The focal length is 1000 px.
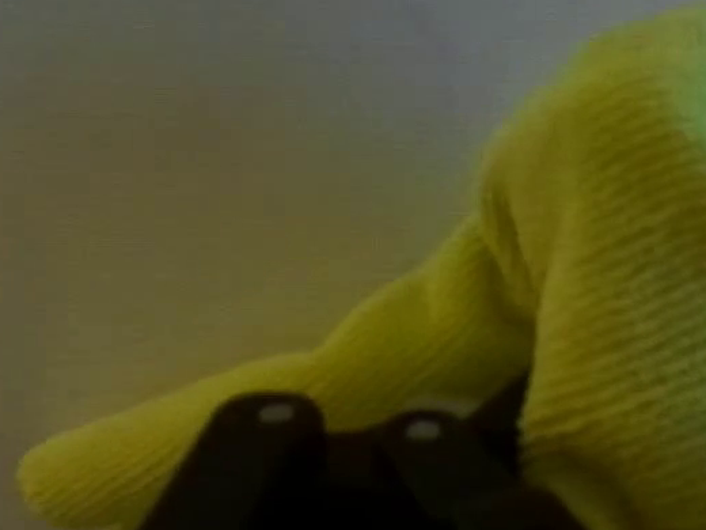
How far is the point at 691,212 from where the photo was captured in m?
0.12

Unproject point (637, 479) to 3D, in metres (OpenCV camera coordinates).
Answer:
(0.033, 0.025, 0.114)

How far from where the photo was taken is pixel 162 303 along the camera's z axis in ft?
0.67

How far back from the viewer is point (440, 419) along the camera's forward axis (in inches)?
4.91

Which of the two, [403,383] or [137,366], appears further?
[137,366]

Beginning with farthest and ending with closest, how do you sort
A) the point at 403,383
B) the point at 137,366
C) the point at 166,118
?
the point at 137,366 > the point at 166,118 > the point at 403,383

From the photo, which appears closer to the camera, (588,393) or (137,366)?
(588,393)

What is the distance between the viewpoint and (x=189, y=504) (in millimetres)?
109

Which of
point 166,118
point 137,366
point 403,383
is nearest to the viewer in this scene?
point 403,383

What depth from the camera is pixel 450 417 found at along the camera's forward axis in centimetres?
12.5

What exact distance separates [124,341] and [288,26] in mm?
75

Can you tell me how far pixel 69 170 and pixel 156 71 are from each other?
28mm

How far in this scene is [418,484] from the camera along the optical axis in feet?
0.36

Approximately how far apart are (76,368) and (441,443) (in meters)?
0.12

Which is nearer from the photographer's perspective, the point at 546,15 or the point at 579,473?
the point at 579,473

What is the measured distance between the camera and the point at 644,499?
0.373ft

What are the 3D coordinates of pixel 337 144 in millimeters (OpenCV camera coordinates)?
(-3, -22, 184)

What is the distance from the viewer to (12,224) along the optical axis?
0.673 feet

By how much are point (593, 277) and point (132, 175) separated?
0.11 meters

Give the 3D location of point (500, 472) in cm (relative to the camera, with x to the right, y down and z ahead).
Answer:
(1.6, 2.3, 11.0)

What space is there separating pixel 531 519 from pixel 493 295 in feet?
0.18

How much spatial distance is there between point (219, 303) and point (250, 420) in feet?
0.26

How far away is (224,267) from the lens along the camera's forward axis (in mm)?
199
